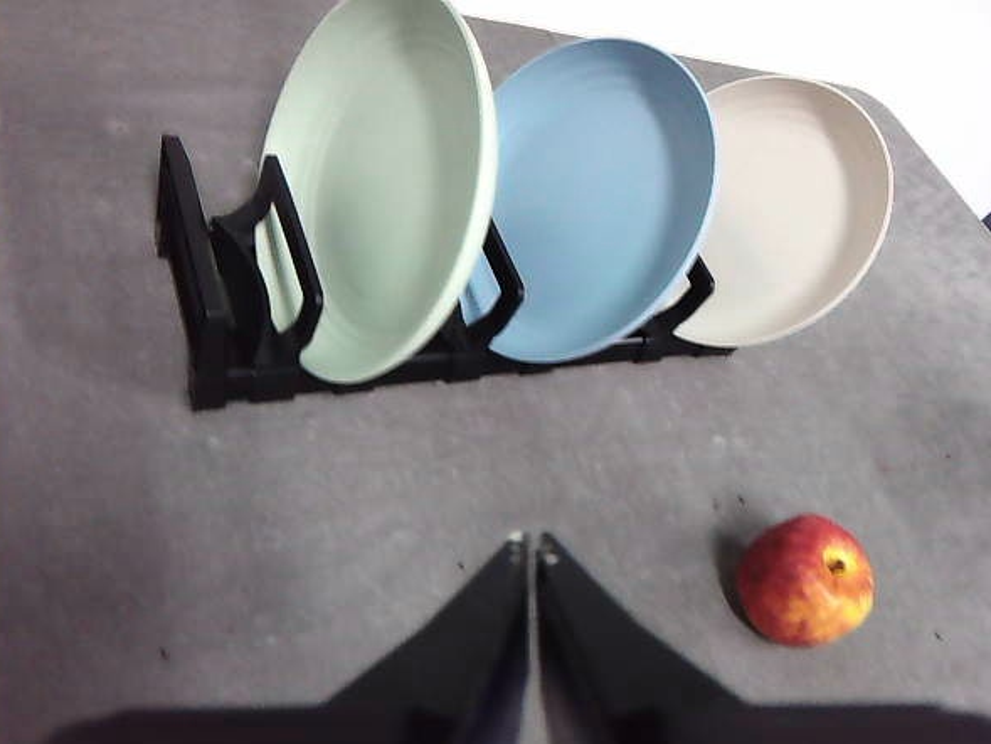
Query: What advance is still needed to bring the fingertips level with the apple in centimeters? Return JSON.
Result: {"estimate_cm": 25.8}
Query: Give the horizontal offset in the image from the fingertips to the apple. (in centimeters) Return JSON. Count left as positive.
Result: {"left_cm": -15.5}
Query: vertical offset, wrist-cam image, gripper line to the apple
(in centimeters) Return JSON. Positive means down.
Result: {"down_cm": 17.5}
